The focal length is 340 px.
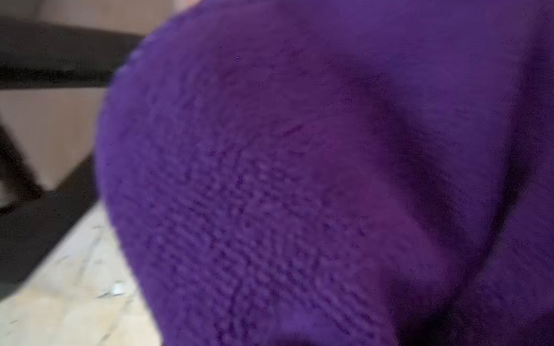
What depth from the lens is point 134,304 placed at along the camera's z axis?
0.160 meters

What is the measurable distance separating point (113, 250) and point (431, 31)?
6.08 inches

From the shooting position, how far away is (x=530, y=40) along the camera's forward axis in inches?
3.42

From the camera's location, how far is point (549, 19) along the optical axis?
0.089 m

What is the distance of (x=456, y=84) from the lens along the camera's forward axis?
83 millimetres

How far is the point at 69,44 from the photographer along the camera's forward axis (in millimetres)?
113

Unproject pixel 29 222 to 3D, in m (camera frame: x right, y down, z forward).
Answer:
(-0.062, 0.012, 0.096)

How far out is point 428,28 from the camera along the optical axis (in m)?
0.087

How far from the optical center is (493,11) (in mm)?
87

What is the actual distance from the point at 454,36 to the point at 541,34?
0.027m

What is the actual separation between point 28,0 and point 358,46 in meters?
0.177

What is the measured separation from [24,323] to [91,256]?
0.057m

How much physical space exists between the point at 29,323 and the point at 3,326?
0.018 m

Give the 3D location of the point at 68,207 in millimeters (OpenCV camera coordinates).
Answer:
(-56, 9, 102)

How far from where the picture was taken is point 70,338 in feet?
0.571

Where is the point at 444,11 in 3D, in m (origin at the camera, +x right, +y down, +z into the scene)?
(0.044, -0.039, 0.088)

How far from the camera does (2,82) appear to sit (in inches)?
4.26

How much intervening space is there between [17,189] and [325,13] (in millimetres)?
91
